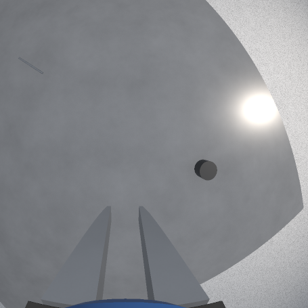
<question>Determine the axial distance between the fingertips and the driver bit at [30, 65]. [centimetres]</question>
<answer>about 11.4 centimetres</answer>
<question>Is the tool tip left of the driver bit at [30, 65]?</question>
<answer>nope</answer>
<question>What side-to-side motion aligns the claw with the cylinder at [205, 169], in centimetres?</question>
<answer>10.0 centimetres right</answer>
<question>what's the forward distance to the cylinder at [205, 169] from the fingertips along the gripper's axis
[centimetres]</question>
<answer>about 6.2 centimetres</answer>
